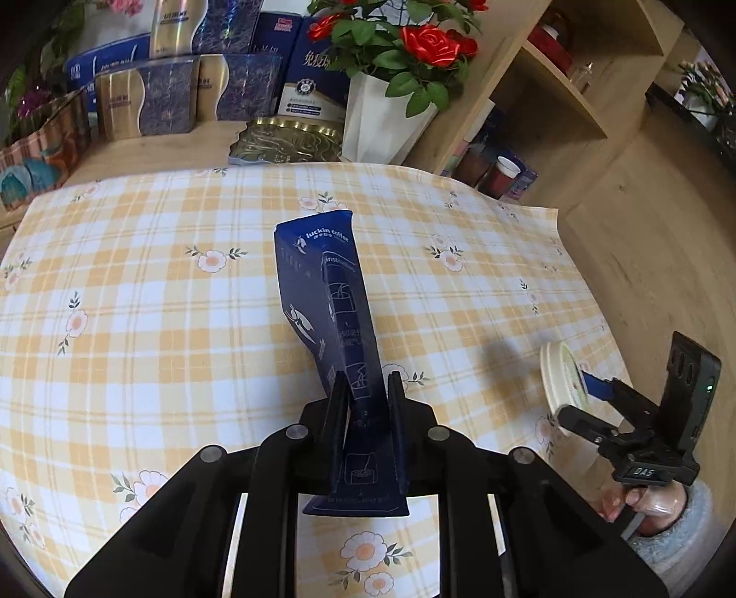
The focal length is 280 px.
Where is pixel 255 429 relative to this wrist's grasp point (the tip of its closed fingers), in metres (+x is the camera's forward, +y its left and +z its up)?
(0.065, 0.087, -0.062)

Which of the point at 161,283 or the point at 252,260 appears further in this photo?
the point at 252,260

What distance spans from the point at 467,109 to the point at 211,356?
51.3 centimetres

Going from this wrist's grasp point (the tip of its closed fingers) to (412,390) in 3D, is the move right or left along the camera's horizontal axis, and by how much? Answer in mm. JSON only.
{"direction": "right", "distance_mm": 45}

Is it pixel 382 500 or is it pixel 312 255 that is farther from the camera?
pixel 312 255

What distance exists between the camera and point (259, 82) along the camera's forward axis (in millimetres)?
404

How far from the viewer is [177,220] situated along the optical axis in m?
0.27

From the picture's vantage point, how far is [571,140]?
52.1 cm

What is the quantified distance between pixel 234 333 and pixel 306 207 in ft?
0.64

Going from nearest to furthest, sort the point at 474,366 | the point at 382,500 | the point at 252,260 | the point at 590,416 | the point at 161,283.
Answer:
the point at 382,500
the point at 590,416
the point at 161,283
the point at 252,260
the point at 474,366

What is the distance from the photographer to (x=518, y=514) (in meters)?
0.04

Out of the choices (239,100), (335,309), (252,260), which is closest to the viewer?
(335,309)

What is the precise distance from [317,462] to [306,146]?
0.56 metres

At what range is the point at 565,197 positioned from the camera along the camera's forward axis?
60.9 centimetres

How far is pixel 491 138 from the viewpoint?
0.72 m

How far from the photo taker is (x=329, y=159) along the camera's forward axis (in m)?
0.48

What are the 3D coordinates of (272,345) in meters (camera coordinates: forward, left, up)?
(0.239, 0.083, -0.034)

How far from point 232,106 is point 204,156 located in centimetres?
16.9

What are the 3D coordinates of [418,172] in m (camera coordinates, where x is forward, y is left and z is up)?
(0.481, -0.098, 0.250)

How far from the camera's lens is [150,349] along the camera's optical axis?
0.19m

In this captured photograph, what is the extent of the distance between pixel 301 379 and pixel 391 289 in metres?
0.15

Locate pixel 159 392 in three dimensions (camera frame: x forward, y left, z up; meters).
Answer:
(0.178, 0.168, -0.070)

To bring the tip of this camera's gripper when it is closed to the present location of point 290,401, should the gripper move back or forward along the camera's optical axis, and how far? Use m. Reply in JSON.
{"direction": "forward", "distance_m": 0.088}

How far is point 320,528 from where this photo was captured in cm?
16.9

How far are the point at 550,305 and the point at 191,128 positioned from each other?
2.559ft

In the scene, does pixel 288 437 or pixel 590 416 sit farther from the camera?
pixel 590 416

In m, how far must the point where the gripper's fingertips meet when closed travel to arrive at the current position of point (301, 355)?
0.13
